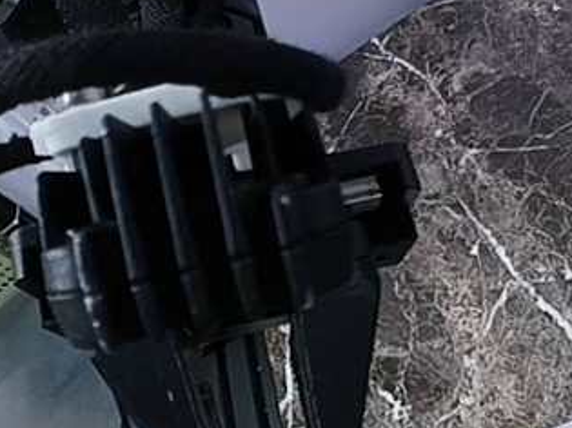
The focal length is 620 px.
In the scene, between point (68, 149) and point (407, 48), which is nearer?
point (68, 149)

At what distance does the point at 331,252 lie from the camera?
64 mm

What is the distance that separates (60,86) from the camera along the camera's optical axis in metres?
0.06

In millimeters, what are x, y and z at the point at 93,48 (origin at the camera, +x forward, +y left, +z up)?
(57, 19, 16)

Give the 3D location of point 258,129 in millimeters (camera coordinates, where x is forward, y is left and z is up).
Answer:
(65, 3, 9)

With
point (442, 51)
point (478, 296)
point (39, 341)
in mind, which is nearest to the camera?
point (478, 296)

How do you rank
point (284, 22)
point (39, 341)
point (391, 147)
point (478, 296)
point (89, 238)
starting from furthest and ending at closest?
point (39, 341) → point (284, 22) → point (478, 296) → point (391, 147) → point (89, 238)

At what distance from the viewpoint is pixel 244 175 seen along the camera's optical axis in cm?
6.4

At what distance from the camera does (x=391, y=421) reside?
0.37 m

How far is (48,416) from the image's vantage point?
23.35 inches

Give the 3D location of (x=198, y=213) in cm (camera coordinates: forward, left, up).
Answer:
(6.1, 0.9, 0.0)

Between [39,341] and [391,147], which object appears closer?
[391,147]

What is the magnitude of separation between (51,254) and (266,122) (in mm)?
26

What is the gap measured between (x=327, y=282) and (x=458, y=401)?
318 mm

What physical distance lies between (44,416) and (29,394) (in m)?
0.06

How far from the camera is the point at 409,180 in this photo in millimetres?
149

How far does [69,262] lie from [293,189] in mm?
24

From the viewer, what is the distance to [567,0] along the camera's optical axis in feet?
1.61

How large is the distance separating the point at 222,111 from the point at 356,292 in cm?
8.2

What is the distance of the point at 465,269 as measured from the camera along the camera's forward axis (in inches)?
15.78

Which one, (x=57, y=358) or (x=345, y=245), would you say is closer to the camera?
(x=345, y=245)

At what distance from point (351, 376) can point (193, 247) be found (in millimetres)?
88

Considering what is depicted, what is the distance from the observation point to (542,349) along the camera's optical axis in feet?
1.10
